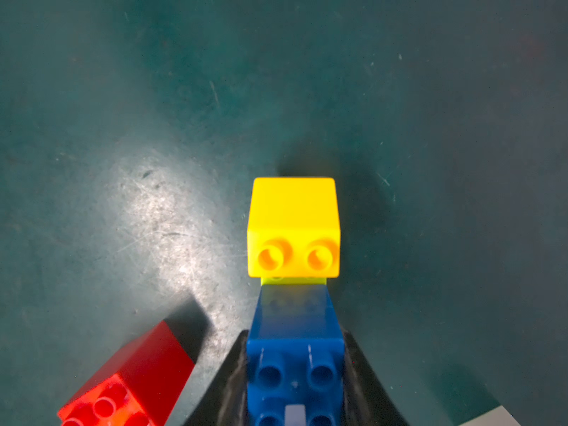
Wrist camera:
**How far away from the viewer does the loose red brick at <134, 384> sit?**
I'd say 105 millimetres.

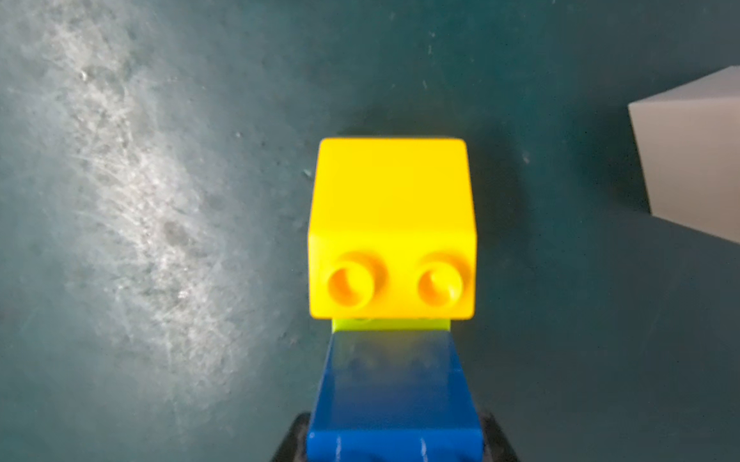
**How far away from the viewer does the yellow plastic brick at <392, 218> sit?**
I'd say 93 millimetres.

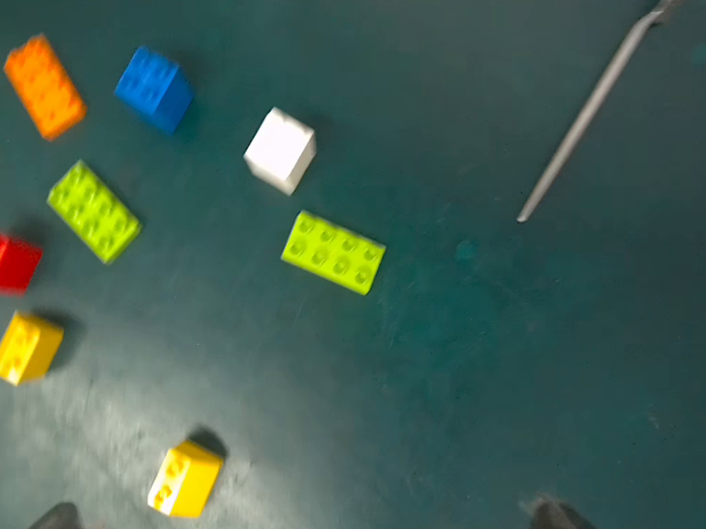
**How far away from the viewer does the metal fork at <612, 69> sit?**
I'd say 372 millimetres.

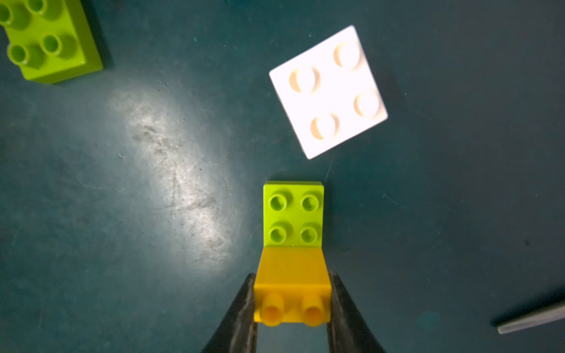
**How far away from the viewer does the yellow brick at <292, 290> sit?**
I'd say 79 millimetres.

